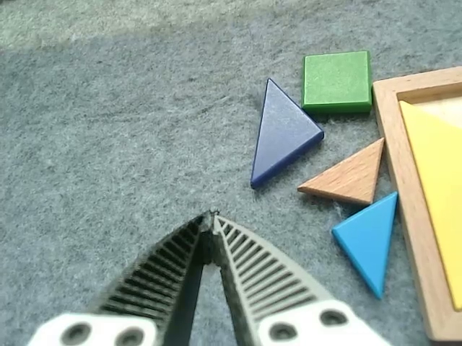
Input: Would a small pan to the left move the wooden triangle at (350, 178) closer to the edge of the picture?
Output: Yes
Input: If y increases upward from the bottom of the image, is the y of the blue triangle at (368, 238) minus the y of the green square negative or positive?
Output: Negative
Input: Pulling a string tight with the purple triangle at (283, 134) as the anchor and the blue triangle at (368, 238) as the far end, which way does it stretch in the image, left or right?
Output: Right
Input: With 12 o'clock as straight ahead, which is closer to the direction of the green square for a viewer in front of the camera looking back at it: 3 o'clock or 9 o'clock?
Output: 9 o'clock
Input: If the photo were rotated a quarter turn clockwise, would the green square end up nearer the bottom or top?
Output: Bottom
